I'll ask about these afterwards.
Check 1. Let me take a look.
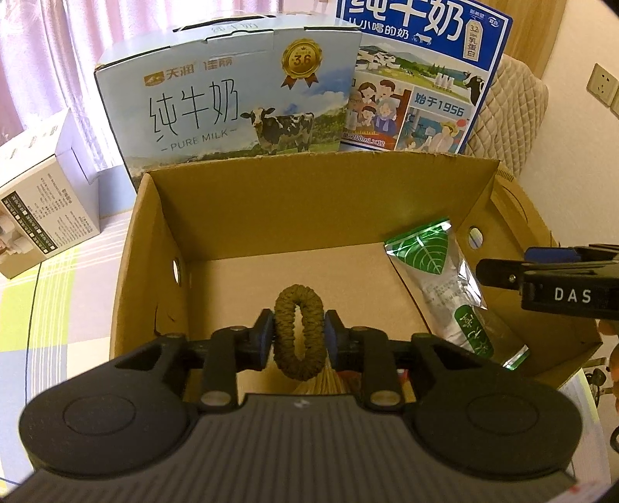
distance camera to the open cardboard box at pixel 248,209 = 0.241 metres
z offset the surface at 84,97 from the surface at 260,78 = 0.559 metres
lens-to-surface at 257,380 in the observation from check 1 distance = 0.227 metres
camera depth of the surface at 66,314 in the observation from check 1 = 0.239 metres
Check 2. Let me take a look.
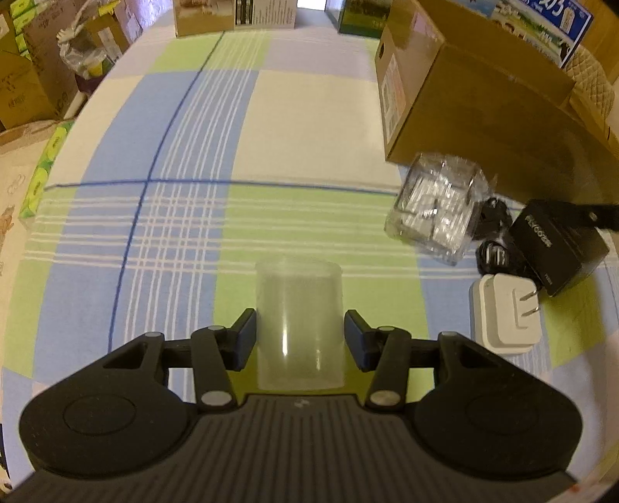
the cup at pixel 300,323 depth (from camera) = 0.132 metres
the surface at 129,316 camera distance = 0.164 metres
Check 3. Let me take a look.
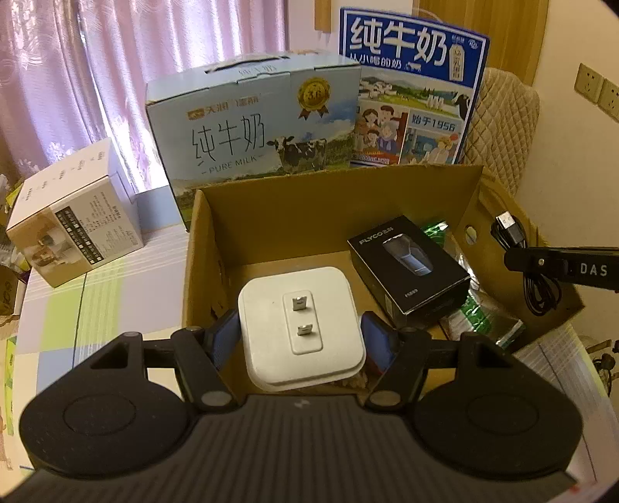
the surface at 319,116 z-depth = 0.357 metres
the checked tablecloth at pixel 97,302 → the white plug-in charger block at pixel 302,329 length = 0.340 metres
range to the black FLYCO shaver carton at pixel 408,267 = 0.269 metres
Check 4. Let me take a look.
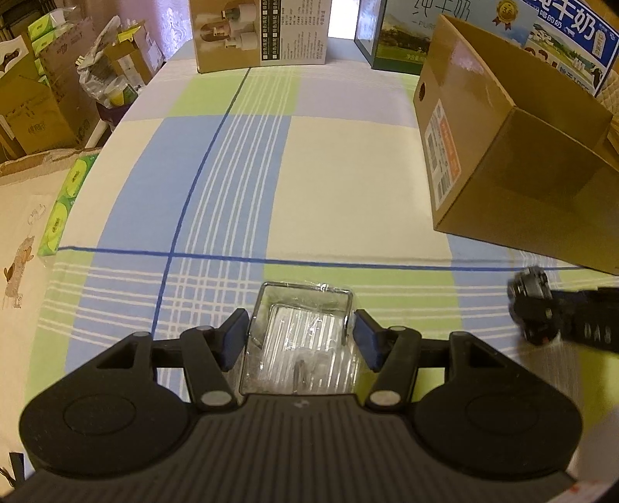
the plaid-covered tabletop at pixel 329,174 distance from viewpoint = 0.246 metres
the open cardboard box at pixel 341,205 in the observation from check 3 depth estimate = 0.307 metres
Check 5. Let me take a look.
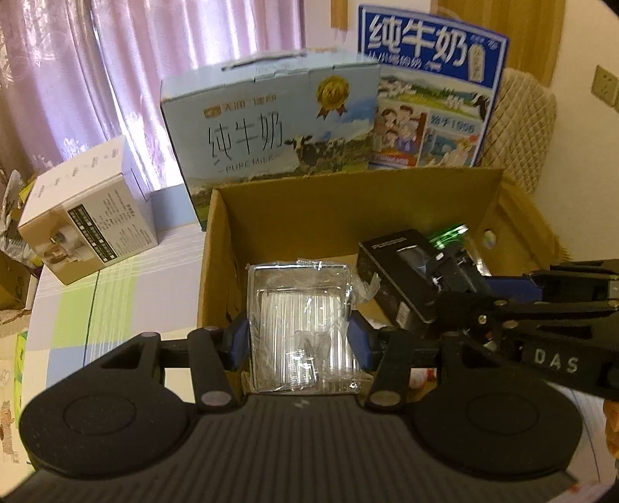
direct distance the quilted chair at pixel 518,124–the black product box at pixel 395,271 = 0.585 metres
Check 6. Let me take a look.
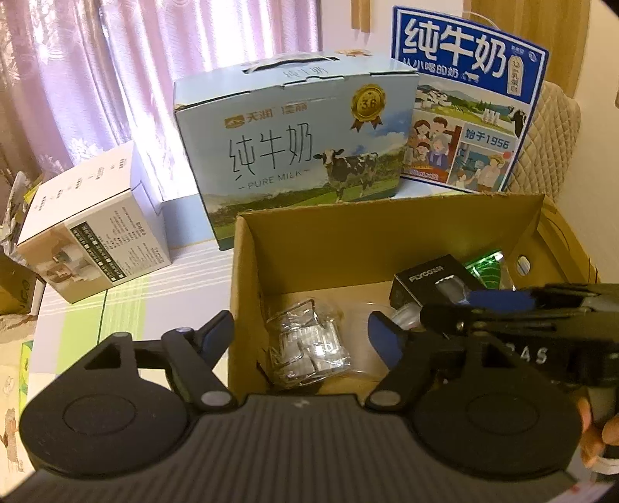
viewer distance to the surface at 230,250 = 0.373 metres
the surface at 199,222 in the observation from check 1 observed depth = 0.241 metres
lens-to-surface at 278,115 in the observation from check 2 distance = 0.259 metres
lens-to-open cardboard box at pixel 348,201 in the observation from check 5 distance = 0.291 metres
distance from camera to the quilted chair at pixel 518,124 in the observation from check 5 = 0.503 metres
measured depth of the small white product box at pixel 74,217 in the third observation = 0.281 metres
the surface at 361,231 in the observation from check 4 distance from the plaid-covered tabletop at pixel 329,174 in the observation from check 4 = 0.062 metres
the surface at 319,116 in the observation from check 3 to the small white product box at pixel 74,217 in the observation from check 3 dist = 0.349 metres
